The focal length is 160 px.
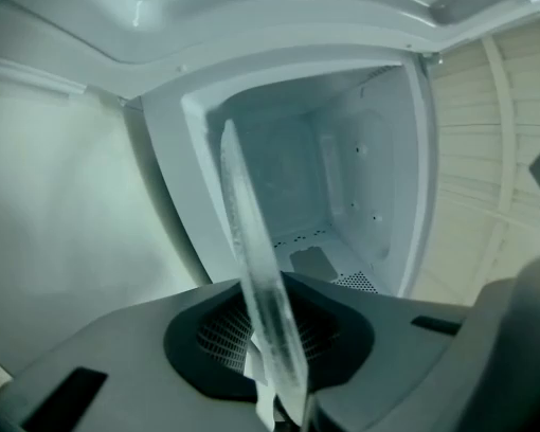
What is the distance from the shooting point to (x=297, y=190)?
0.375 meters

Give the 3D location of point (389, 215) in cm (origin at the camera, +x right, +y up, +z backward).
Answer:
(15.9, -0.2, -18.6)

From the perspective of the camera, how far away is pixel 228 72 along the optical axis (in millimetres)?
71

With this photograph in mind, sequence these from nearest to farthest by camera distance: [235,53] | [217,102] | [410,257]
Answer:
1. [235,53]
2. [217,102]
3. [410,257]

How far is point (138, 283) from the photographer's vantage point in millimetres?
80

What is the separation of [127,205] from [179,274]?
2.68 inches

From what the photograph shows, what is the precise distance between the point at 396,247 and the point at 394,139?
137 mm

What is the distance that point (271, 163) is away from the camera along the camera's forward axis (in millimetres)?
343

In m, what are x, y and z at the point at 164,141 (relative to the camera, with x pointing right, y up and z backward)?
(-0.070, 0.048, -0.086)

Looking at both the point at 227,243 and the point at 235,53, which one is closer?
the point at 235,53

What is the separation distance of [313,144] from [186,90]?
0.312 metres

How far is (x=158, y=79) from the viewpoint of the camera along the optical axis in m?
0.055

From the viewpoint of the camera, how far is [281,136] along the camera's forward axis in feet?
1.049

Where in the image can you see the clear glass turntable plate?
[248, 247]

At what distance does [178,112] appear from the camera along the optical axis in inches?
3.15

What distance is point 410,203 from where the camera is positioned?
0.137 m

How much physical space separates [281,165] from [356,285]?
0.915 feet

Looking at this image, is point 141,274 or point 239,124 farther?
point 239,124
